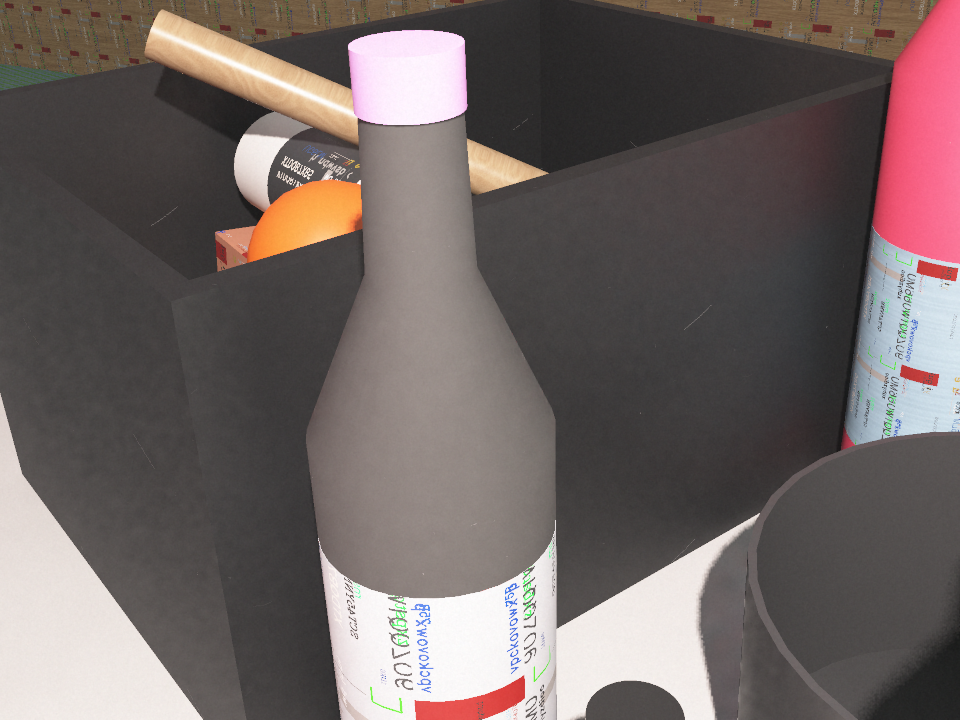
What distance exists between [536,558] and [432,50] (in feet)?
0.500

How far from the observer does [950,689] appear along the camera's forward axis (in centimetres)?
48.9

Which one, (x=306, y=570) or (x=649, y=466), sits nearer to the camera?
(x=306, y=570)

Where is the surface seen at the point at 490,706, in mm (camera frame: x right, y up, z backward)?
(3, -108, -356)

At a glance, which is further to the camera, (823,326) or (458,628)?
(823,326)

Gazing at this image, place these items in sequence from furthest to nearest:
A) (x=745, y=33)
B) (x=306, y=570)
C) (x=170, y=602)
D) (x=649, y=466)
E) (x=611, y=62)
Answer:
1. (x=611, y=62)
2. (x=745, y=33)
3. (x=649, y=466)
4. (x=170, y=602)
5. (x=306, y=570)

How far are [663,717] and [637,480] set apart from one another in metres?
0.196

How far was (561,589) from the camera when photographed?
20.79 inches

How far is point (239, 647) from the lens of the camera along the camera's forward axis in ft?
1.379

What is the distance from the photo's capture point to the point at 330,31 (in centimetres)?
68.0

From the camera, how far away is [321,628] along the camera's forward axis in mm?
443

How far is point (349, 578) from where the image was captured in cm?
34.0

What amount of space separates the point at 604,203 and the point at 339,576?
7.52 inches

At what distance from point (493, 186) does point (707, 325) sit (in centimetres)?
13.3

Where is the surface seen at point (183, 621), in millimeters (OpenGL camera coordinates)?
(-122, -107, -467)

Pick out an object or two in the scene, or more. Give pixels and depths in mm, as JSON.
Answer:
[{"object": "bottle", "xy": [431, 430], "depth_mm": 313}]

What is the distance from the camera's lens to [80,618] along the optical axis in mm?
555

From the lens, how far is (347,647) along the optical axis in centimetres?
35.7
